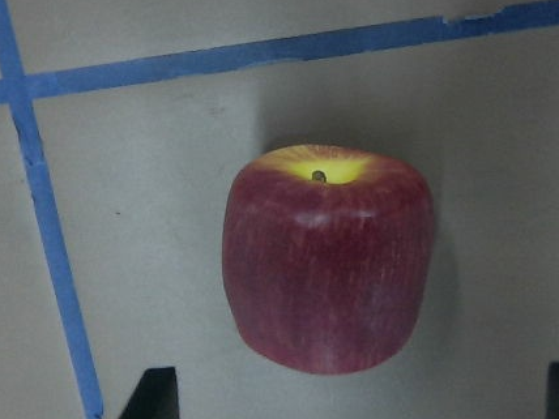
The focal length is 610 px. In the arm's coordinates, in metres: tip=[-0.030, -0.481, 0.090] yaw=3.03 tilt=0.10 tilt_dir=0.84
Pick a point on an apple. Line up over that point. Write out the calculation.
Apple: at (327, 247)
Going straight down, the gripper lands at: (357, 326)
Offset right in the picture ~ -0.009 m
Offset up in the picture ~ 0.027 m
Picture right, in the arm's axes = (cos(yaw), sin(yaw)) = (cos(3.03), sin(3.03)) = (-0.994, 0.111)
Picture up, in the arm's axes = (-sin(yaw), cos(yaw)) = (-0.111, -0.994)
Move = offset right * picture right + offset up * picture up = -0.009 * (-0.994, 0.111) + 0.027 * (-0.111, -0.994) = (0.006, -0.028) m
New position = tip + move = (-0.030, -0.481) + (0.006, -0.028) = (-0.024, -0.509) m
Length of the move = sqrt(0.006**2 + (-0.028)**2) = 0.029 m
Lined up before the move (within 0.02 m)? 0.029 >= 0.02, so no
